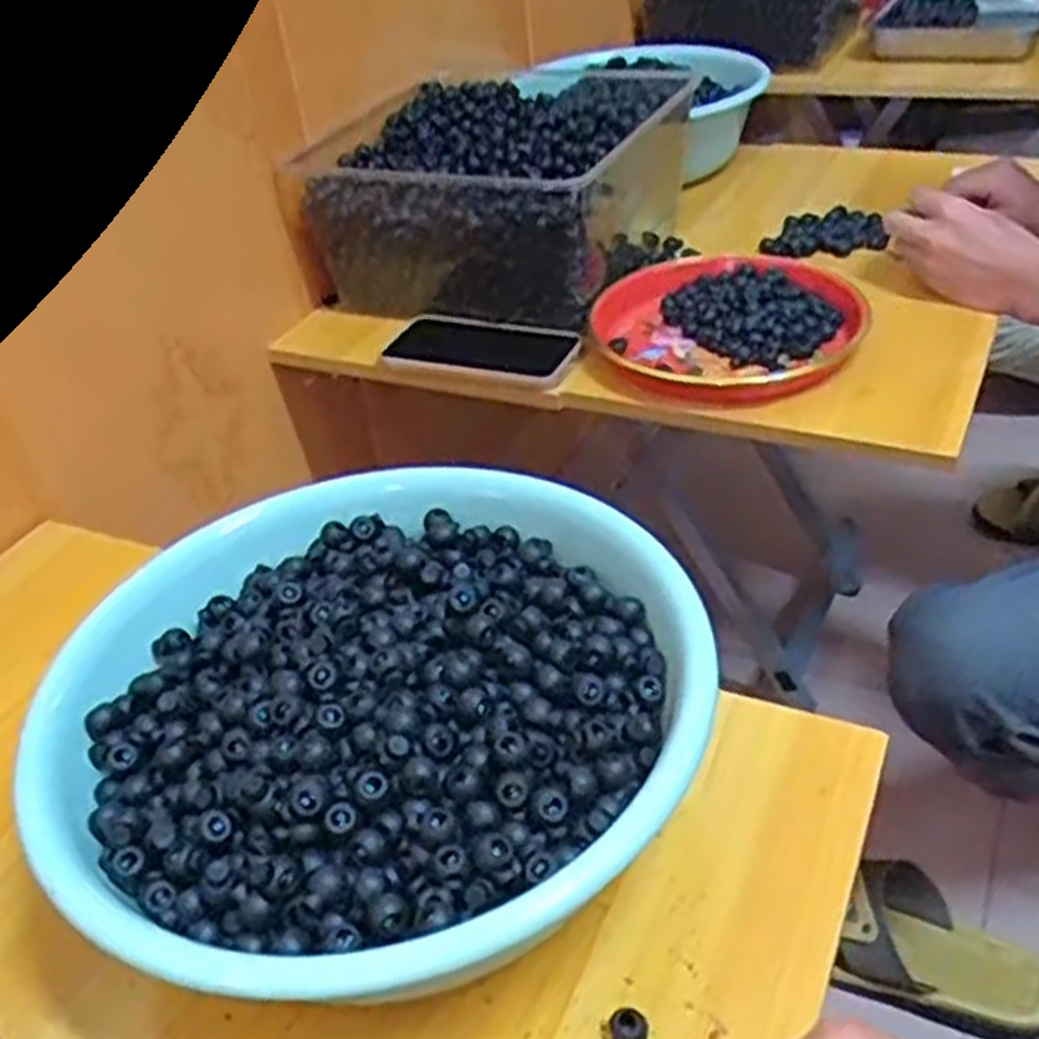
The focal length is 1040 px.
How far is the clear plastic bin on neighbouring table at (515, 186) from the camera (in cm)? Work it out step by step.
Opposite edges: (281, 199), (678, 199)
Physical size ≈ 37.9 cm
Apparent size = 678 - 281 = 397 px
Depth = focal length * physical size / apparent size = 1040 * 37.9 / 397 = 99.3 cm
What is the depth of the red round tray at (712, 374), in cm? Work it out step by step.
Opposite edges: (589, 326), (867, 326)
Physical size ≈ 23.1 cm
Apparent size = 867 - 589 = 278 px
Depth = focal length * physical size / apparent size = 1040 * 23.1 / 278 = 86.4 cm
